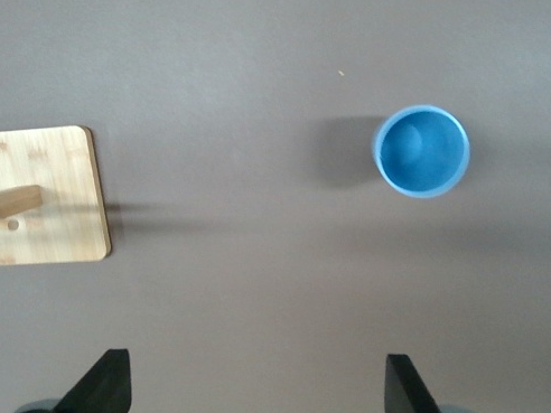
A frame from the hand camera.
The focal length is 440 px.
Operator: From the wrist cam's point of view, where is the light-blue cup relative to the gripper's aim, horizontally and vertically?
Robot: 157 mm right and 110 mm up
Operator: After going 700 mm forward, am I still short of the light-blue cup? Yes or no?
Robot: no
